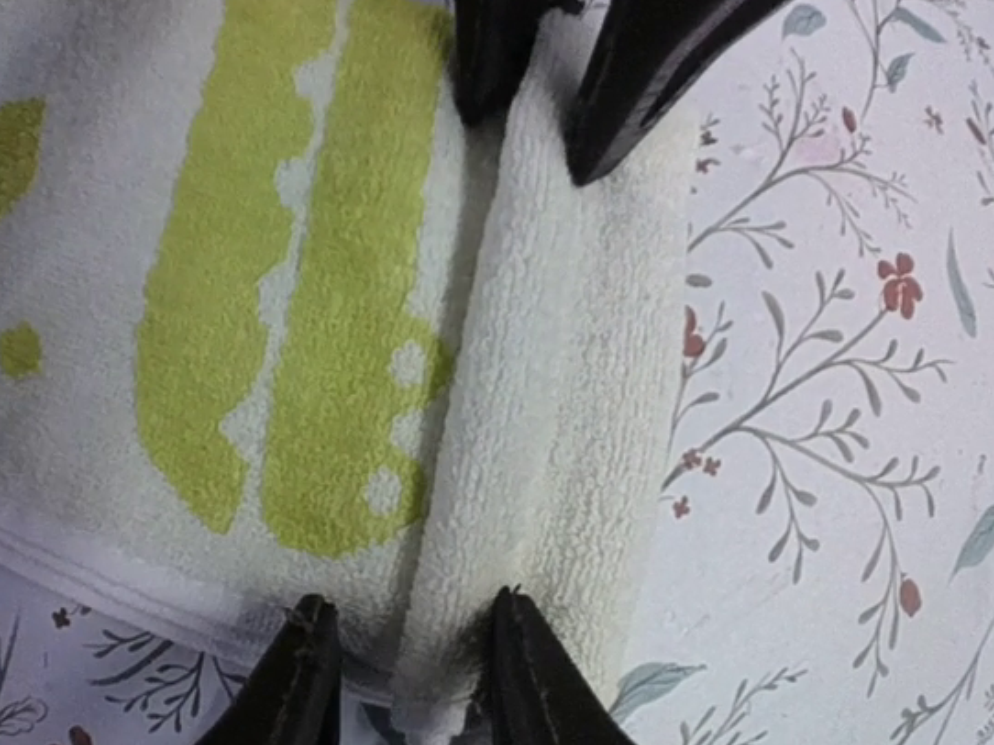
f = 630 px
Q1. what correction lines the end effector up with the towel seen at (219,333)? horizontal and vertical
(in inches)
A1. 1.3 inches left / 1.5 inches up

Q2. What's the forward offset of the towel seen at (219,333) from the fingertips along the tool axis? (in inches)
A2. 1.1 inches

